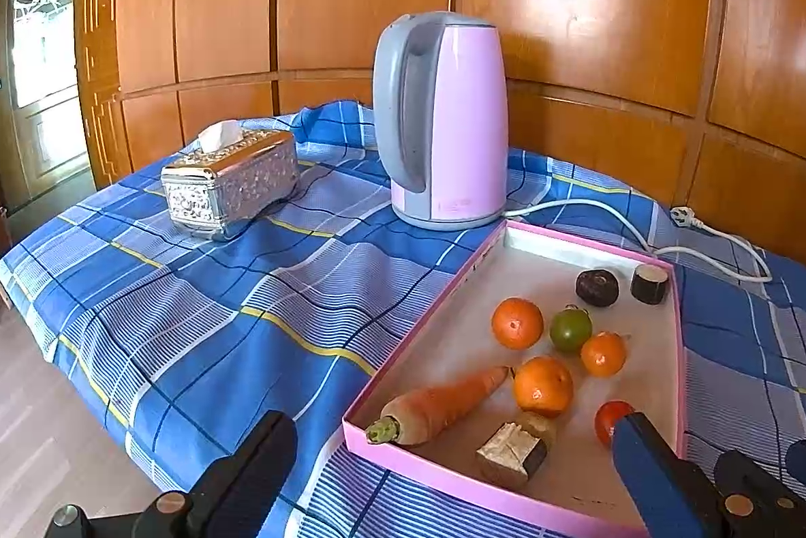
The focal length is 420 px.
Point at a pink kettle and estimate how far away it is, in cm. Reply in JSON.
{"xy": [440, 83], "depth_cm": 38.6}
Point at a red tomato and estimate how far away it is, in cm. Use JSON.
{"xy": [602, 425], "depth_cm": 23.9}
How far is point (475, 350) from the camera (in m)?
0.313
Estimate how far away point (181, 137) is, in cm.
88.7
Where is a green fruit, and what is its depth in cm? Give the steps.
Position in the image: (572, 326)
Endpoints: (571, 306), (571, 352)
Span in pixels = 352 − 306 = 46 px
Real span ≈ 3.5 cm
Depth = focal length × real span / span in pixels = 420 × 3.5 / 46 = 32.0 cm
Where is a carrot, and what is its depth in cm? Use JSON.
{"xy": [417, 416], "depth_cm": 21.2}
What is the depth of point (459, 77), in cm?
38.7
